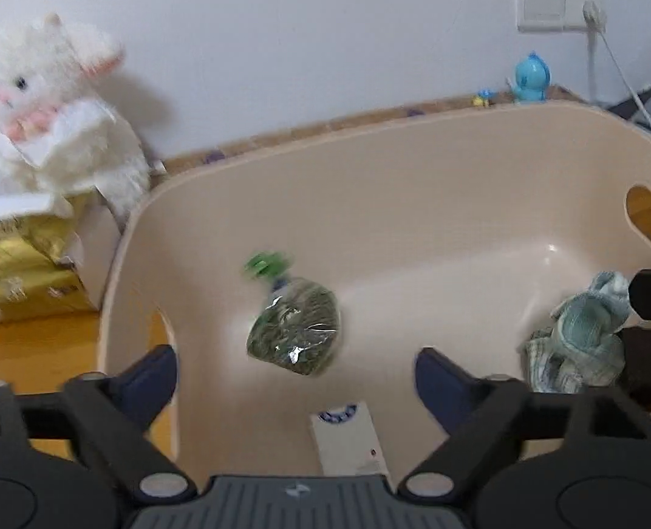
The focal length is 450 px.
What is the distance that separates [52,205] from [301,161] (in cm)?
20.0

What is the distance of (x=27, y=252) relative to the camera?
1.013 ft

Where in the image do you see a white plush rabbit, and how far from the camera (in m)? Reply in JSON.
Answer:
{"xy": [54, 110], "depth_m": 0.339}

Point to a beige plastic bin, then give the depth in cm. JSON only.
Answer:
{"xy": [419, 164], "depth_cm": 26.2}

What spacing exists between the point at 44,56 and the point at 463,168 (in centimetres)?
35.8

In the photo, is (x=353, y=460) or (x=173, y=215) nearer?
(x=353, y=460)

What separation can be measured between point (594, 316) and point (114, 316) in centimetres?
22.1

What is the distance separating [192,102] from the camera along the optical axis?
478 millimetres

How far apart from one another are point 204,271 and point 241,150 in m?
0.279

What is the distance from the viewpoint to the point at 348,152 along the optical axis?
247 millimetres

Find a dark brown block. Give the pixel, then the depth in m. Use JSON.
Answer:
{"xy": [647, 374], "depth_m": 0.195}

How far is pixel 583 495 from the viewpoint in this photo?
0.175ft

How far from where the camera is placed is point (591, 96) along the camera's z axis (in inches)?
24.02

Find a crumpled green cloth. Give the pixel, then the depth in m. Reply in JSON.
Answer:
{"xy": [580, 334], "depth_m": 0.198}

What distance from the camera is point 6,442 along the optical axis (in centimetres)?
6.0

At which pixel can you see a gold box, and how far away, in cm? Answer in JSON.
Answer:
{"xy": [18, 274], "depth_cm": 30.4}

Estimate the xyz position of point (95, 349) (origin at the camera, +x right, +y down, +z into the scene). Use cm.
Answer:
(-16.8, 6.4, 30.0)

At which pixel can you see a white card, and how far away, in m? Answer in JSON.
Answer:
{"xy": [349, 435], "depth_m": 0.220}

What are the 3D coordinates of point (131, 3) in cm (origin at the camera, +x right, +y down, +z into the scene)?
(-20.0, -27.2, 38.7)

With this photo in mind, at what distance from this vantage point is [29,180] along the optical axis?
34.8 centimetres

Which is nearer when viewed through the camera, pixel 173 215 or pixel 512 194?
pixel 173 215

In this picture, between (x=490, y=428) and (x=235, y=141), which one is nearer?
(x=490, y=428)

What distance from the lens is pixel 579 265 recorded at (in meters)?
0.297
